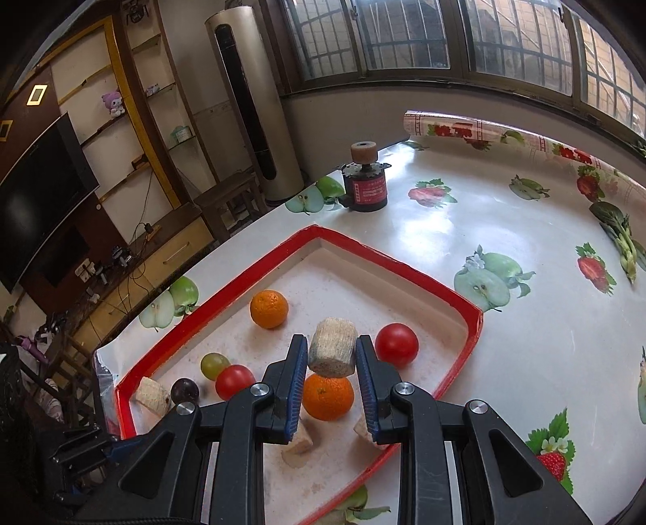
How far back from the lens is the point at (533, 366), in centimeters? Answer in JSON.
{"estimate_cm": 14.3}
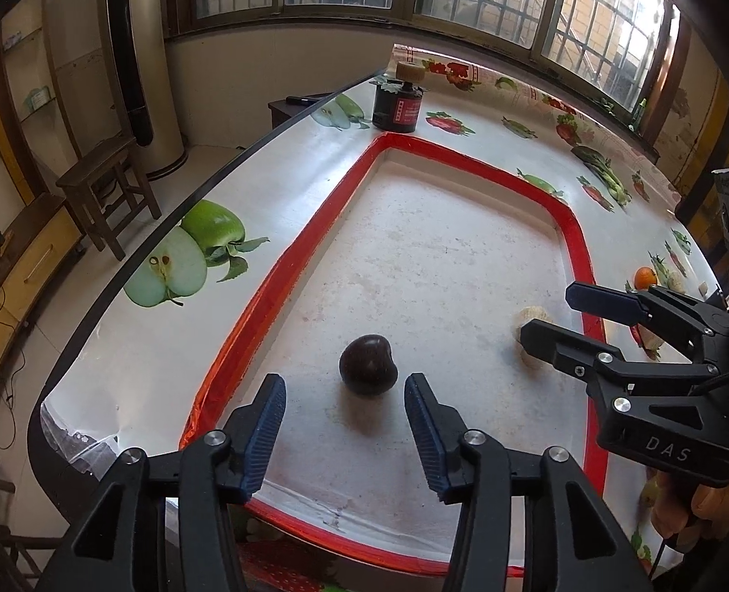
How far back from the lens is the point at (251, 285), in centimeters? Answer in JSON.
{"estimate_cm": 17.2}
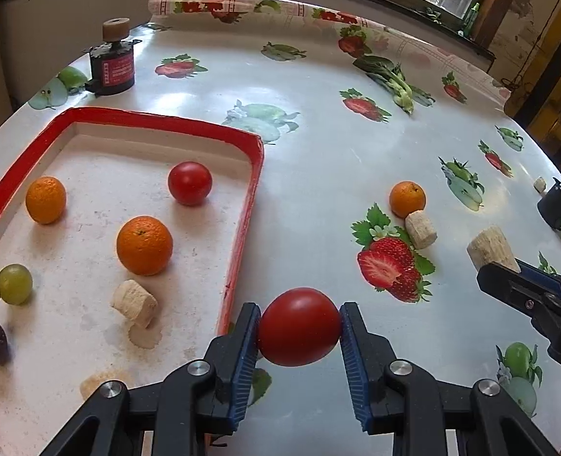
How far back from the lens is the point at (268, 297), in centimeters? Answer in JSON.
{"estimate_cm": 19.1}
